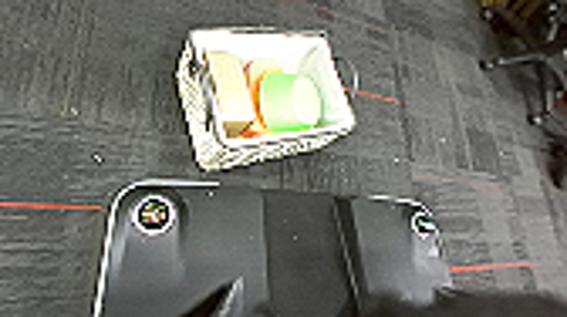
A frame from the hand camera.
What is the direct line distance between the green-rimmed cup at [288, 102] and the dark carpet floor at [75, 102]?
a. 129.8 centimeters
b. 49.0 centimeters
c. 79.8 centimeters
b
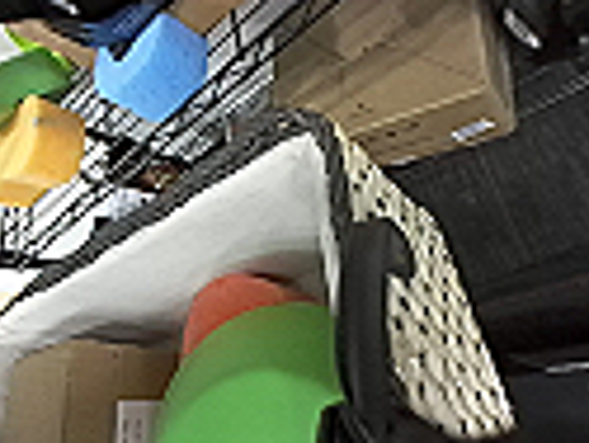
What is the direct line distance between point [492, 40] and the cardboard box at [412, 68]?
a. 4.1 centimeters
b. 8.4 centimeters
b
